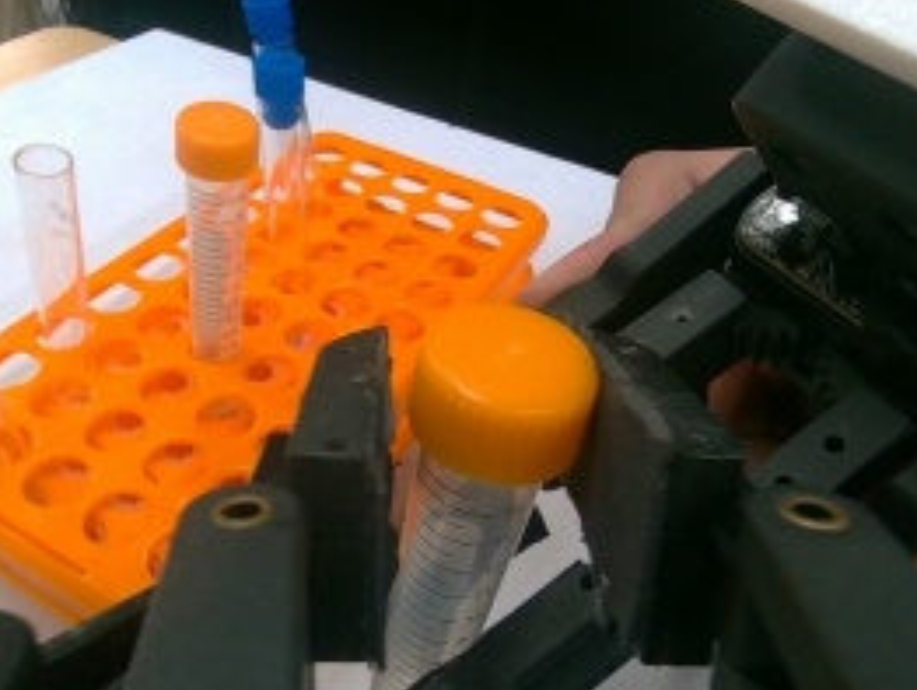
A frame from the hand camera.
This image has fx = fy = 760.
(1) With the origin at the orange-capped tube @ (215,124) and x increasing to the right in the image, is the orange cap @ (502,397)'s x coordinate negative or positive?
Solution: positive
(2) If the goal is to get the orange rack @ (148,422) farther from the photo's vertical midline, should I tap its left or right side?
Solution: right
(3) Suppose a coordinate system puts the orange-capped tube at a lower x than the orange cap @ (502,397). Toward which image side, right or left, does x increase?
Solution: right
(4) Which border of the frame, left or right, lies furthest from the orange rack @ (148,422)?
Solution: right
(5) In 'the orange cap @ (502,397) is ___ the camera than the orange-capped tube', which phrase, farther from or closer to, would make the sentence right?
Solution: closer to
